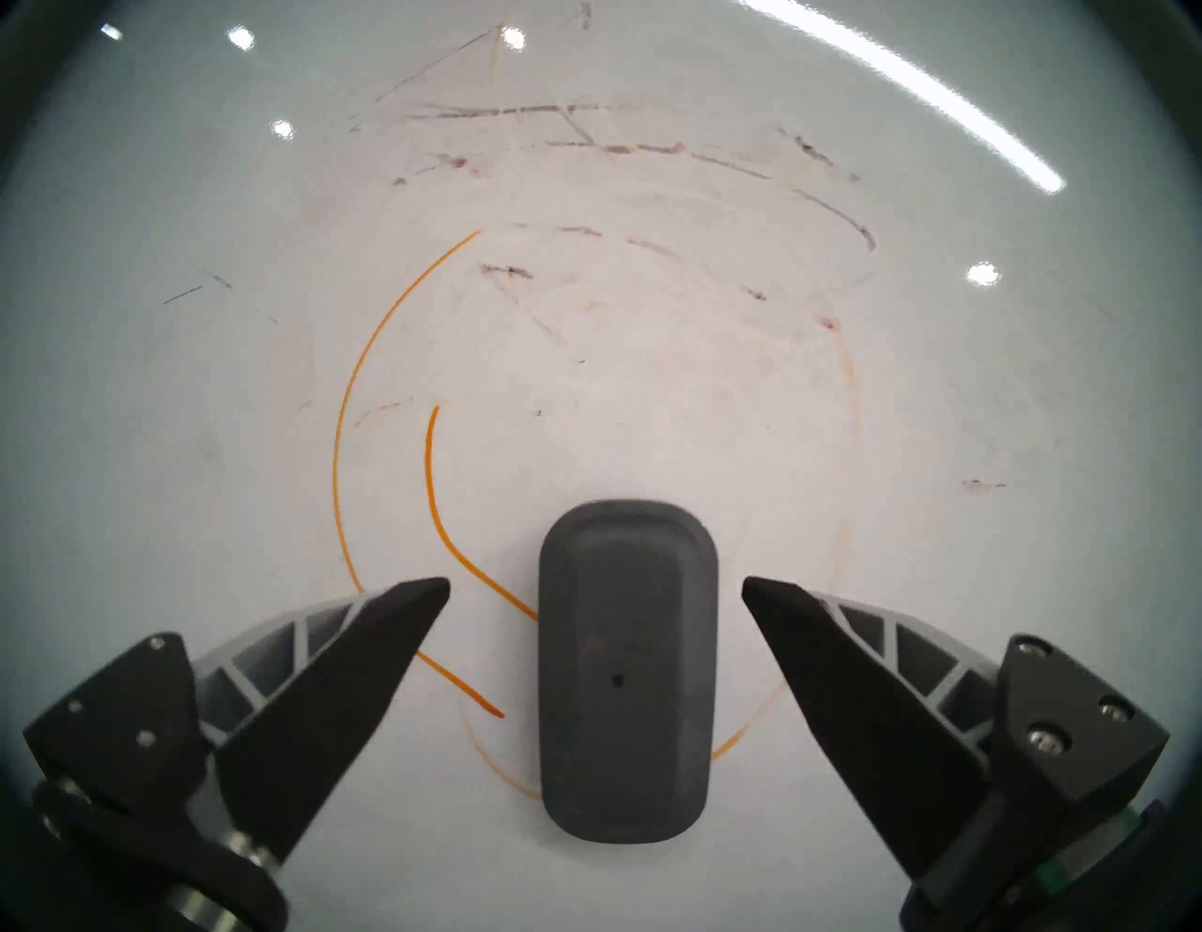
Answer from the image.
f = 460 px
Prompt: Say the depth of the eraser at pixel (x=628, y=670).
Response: Approx. 6 inches.

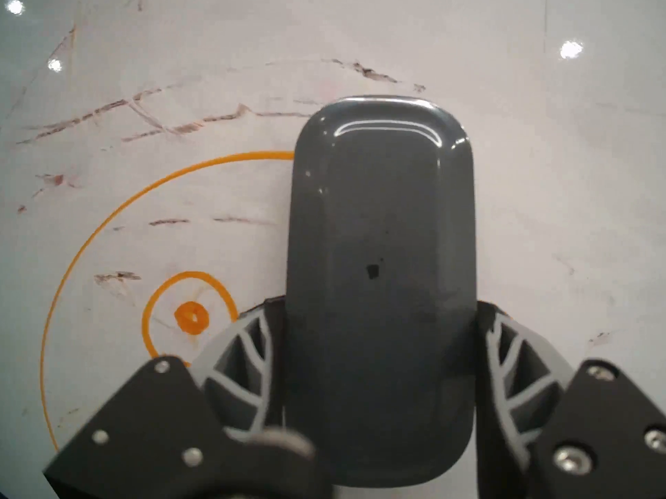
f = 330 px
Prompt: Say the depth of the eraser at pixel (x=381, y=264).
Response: Approx. 4 inches.

